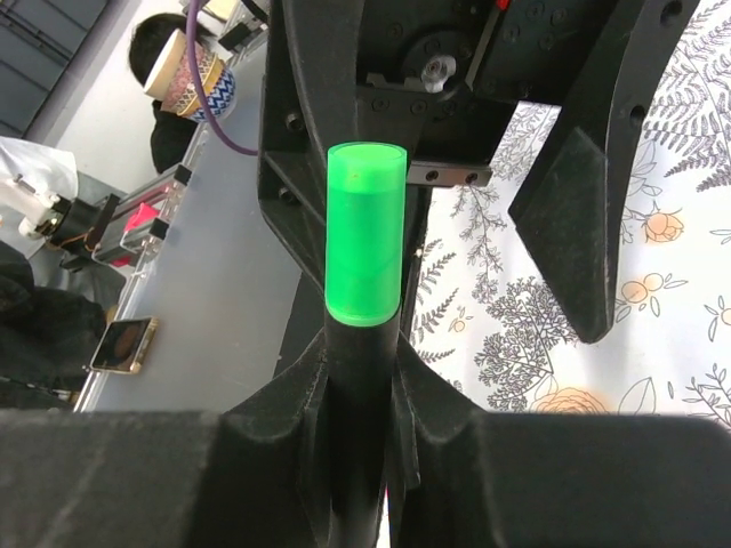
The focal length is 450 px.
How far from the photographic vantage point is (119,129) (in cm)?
205.7

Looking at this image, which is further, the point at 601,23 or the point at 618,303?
the point at 618,303

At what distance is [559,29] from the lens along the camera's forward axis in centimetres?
15.2

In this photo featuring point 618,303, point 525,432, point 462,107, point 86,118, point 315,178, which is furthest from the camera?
point 86,118

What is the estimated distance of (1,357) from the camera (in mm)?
985

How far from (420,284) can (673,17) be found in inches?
8.39

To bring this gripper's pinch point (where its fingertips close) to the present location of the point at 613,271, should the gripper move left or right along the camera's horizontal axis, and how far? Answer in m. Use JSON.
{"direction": "right", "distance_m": 0.087}

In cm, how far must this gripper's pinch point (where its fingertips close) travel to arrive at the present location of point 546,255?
8.6

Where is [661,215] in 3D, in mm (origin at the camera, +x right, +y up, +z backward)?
(159, 34, -239)

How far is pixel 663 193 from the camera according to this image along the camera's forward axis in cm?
24.3

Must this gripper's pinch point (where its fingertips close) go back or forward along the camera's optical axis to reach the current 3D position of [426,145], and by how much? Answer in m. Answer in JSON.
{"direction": "forward", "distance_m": 0.039}

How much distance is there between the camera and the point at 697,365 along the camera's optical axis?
20.1 centimetres

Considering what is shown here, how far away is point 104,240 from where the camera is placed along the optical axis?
87.4 centimetres

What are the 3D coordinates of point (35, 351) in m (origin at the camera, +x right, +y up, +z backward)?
(-0.768, -0.168, -1.033)

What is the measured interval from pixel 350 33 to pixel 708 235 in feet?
0.677

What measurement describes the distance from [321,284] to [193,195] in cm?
64.6

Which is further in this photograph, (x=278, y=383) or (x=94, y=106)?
(x=94, y=106)

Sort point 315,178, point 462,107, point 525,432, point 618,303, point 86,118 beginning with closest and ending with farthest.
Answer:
point 525,432 → point 315,178 → point 462,107 → point 618,303 → point 86,118

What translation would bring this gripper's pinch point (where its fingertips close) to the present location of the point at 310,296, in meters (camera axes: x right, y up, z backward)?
(-0.049, 0.004, -0.256)

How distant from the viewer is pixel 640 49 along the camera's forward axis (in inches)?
5.65

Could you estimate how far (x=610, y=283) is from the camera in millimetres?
153

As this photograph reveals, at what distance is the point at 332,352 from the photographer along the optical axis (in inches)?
3.80

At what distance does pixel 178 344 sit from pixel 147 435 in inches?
21.59

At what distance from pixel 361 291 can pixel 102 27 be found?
8.617ft

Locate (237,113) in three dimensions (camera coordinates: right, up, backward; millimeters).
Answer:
(-218, 280, -756)

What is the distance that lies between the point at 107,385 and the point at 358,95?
62.6 centimetres

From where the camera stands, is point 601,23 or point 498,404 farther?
point 498,404
